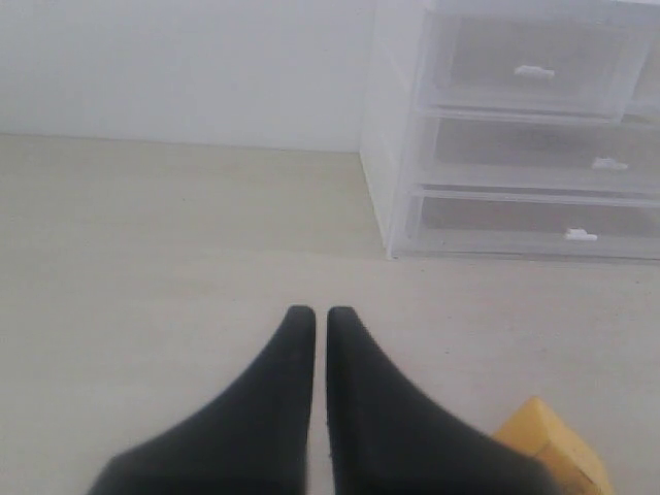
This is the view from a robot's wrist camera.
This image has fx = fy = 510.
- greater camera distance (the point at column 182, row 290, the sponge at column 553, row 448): The point at column 182, row 290.
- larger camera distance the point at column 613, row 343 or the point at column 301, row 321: The point at column 613, row 343.
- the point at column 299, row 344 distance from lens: 9.5 cm.
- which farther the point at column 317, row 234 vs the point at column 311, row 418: The point at column 317, row 234.
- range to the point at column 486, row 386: 36.6 cm.
